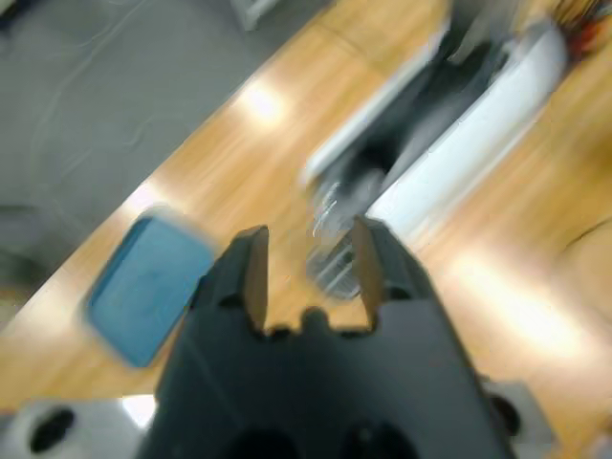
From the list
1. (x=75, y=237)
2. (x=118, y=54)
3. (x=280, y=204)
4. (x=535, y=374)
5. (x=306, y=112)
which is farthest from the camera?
(x=118, y=54)

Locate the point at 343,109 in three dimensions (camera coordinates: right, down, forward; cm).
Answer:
(5.1, -22.3, 45.6)

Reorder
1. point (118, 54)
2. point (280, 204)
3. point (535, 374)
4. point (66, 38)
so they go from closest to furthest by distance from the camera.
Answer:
point (535, 374) → point (280, 204) → point (118, 54) → point (66, 38)

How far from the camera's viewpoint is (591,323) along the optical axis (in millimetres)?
317

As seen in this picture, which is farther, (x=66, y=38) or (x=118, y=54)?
(x=66, y=38)

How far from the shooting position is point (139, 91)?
1.492 metres

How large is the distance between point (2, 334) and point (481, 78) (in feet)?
2.626

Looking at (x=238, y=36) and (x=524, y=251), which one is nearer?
(x=524, y=251)

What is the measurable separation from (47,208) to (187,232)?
1535mm

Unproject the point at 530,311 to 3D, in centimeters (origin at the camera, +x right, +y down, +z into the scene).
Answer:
(25.8, 7.5, 33.4)

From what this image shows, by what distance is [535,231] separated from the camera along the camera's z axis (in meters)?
0.355

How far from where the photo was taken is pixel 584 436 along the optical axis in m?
0.292

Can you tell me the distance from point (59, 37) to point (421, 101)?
2.604 metres

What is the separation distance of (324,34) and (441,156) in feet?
1.481

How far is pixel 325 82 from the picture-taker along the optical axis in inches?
18.74

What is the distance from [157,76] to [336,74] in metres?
1.463

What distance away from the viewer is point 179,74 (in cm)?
146.8

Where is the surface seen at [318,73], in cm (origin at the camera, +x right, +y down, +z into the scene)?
(1.1, -29.8, 48.4)

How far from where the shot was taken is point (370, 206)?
0.623 feet

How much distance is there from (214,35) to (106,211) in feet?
3.493

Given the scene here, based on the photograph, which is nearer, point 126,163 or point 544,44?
point 544,44

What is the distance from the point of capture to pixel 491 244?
0.362m

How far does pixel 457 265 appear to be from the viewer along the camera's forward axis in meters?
0.364
